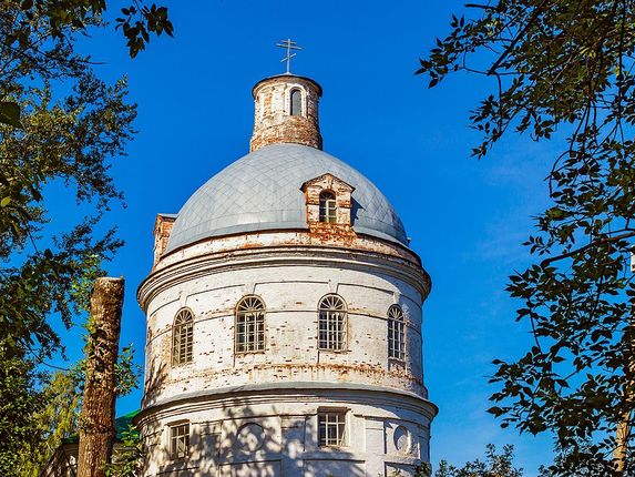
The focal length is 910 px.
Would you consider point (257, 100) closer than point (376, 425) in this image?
No

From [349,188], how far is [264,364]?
5680mm

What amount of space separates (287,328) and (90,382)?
1072cm

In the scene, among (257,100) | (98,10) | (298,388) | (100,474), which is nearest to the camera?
(98,10)

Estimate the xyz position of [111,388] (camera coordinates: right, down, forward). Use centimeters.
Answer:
(-329, 240, 1458)

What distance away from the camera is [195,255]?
26.2 metres

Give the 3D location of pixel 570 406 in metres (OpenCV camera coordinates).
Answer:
(2.12, 1.41, 7.69)

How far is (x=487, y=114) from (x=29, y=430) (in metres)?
14.1

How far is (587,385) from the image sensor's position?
25.9 ft

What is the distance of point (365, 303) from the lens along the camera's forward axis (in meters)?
25.4

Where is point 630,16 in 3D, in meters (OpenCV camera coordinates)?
(2.72, -1.93, 7.97)

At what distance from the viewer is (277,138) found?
30416 millimetres

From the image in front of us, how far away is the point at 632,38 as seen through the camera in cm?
813

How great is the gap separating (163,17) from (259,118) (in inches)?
937

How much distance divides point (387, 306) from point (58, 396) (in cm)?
929

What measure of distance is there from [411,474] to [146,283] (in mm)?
9713

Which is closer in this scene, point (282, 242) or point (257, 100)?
point (282, 242)

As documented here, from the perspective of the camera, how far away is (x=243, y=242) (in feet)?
84.1

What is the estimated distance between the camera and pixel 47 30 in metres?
17.5

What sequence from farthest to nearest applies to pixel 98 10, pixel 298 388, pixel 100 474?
pixel 298 388 > pixel 100 474 > pixel 98 10

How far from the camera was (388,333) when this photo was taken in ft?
84.1

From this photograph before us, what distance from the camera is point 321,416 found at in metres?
24.3

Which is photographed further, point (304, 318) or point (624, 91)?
point (304, 318)
